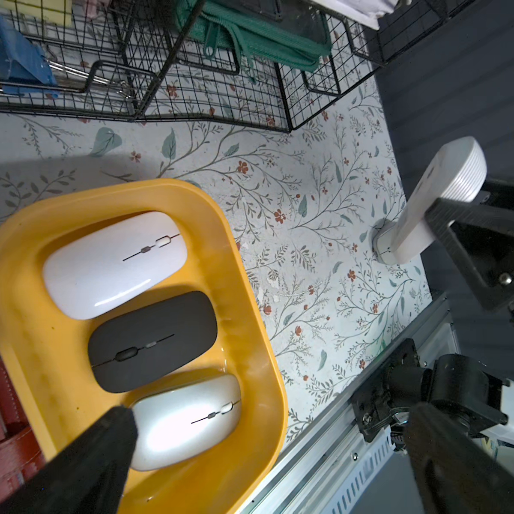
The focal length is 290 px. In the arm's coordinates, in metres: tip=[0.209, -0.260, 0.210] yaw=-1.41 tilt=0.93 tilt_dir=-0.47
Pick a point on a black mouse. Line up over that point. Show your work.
Black mouse: pixel (148, 341)
Going straight down, the gripper lands at: (132, 368)
Error right in the image ≈ 0.010 m
Error up in the image ≈ 0.020 m
Image right, in the arm's axes = (cos(yaw), sin(yaw)) = (cos(-1.41), sin(-1.41)) = (0.160, -0.987)
Image up, in the arm's axes = (-sin(yaw), cos(yaw)) = (0.987, 0.160)
Move = error right × image right + error up × image up = 0.010 × (0.160, -0.987) + 0.020 × (0.987, 0.160) = (0.021, -0.007) m
New position = tip + move = (0.209, -0.260) + (0.021, -0.007) = (0.230, -0.267) m
Distance to move = √(0.021² + (-0.007)²) = 0.022 m
Lined up already (within 0.02 m)? 0.022 ≥ 0.02, so no
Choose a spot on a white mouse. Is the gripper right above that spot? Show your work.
White mouse: pixel (111, 264)
Going straight down, the gripper lands at: (132, 368)
Error right in the image ≈ -0.024 m
Error up in the image ≈ 0.074 m
Image right, in the arm's axes = (cos(yaw), sin(yaw)) = (cos(-1.41), sin(-1.41)) = (0.160, -0.987)
Image up, in the arm's axes = (-sin(yaw), cos(yaw)) = (0.987, 0.160)
Move = error right × image right + error up × image up = -0.024 × (0.160, -0.987) + 0.074 × (0.987, 0.160) = (0.069, 0.036) m
New position = tip + move = (0.209, -0.260) + (0.069, 0.036) = (0.278, -0.224) m
Distance to move = √(0.069² + 0.036²) = 0.078 m
Lined up (within 0.02 m)? 0.078 ≥ 0.02, so no
